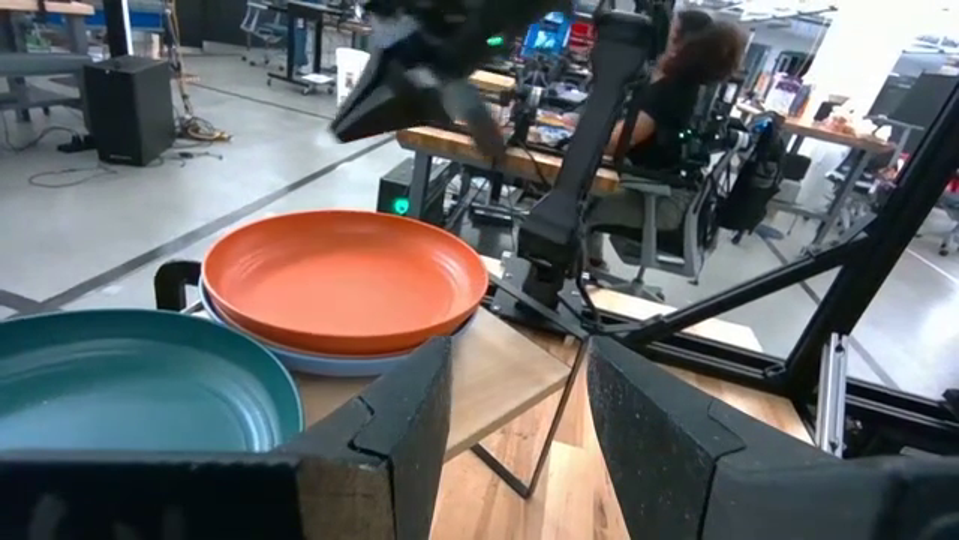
The Euclidean distance from the gripper fingertips to the blue plate located at (322, 357) is 19.8 centimetres.
